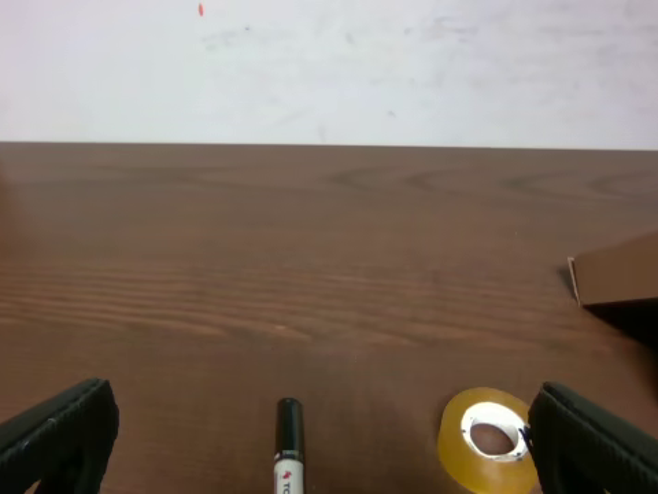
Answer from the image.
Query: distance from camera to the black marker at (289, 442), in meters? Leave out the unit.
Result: 0.237
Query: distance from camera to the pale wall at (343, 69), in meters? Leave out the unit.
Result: 0.546
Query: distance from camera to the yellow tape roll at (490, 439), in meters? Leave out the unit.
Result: 0.253
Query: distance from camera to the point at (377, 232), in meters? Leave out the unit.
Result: 0.429
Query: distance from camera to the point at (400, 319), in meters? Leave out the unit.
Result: 0.334
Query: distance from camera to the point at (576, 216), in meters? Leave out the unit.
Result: 0.449
